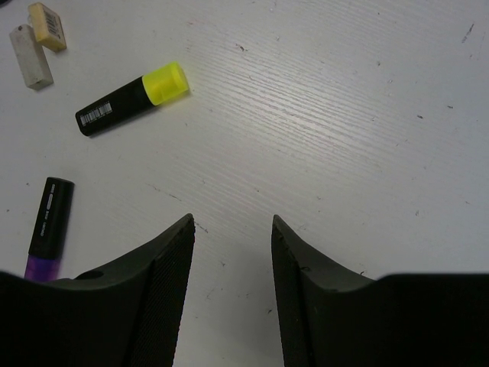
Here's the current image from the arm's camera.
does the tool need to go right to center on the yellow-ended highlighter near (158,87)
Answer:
No
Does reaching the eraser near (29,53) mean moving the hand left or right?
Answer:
I'm going with left.
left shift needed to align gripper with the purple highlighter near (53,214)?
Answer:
Yes
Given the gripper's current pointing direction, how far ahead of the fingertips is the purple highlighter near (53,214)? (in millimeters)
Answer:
68 mm forward.
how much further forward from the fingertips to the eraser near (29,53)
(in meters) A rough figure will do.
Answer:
The eraser near (29,53): 0.18 m.
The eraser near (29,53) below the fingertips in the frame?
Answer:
No.
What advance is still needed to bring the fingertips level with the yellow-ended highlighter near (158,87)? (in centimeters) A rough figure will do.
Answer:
About 14 cm.
